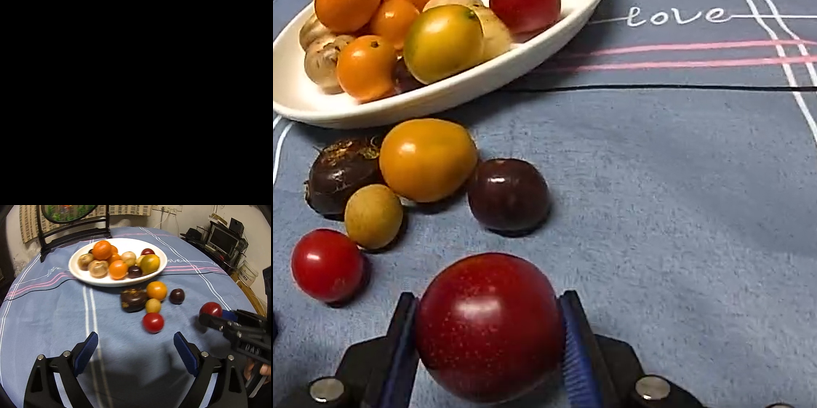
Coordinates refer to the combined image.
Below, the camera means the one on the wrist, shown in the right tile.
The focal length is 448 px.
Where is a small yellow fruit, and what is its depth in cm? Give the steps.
Pixel: (372, 216)
Opposite edges: (351, 194), (397, 240)
Size in the image = √((397 - 351)² + (240 - 194)²) = 65 px
True size ≈ 2.7 cm
Distance from the camera = focal length · true size / size in the image = 448 · 2.7 / 65 = 18.6 cm
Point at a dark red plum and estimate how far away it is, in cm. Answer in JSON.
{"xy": [489, 326], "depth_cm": 9.7}
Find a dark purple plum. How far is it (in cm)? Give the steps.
Pixel: (507, 195)
Opposite edges: (467, 197), (551, 197)
Size in the image = 551 - 467 = 84 px
True size ≈ 3.2 cm
Distance from the camera = focal length · true size / size in the image = 448 · 3.2 / 84 = 17.1 cm
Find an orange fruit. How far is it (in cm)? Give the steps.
Pixel: (427, 159)
Opposite edges: (379, 164), (479, 157)
Size in the image = √((479 - 379)² + (164 - 157)²) = 100 px
True size ≈ 4.3 cm
Distance from the camera = focal length · true size / size in the image = 448 · 4.3 / 100 = 19.3 cm
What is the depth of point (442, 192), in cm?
18.7
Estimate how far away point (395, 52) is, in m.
0.241
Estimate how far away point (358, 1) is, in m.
0.255
